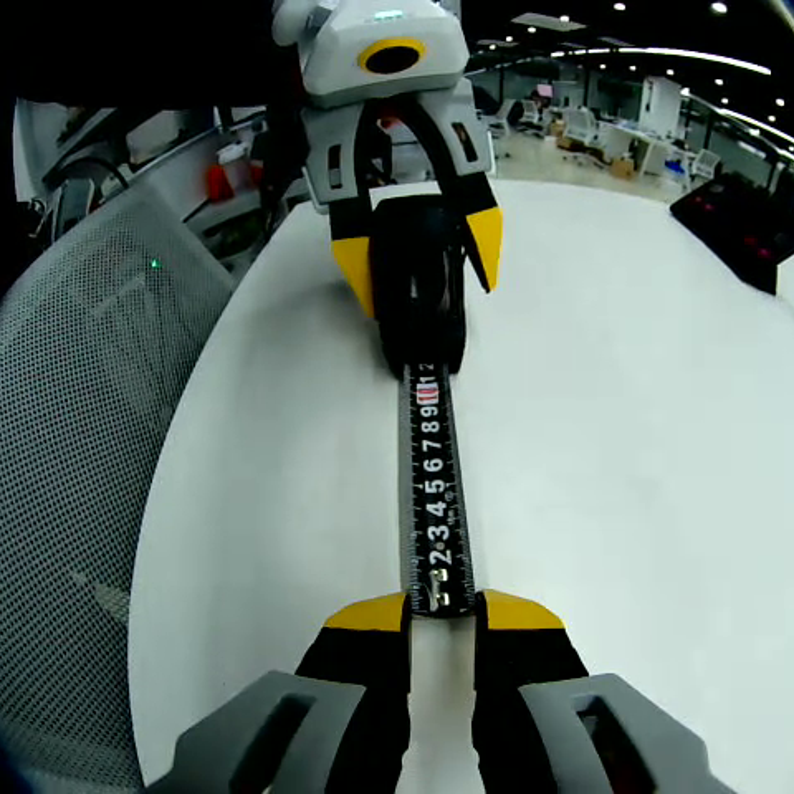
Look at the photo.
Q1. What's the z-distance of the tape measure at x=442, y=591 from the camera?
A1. approximately 11.2 cm

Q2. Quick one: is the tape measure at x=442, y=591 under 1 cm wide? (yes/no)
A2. no

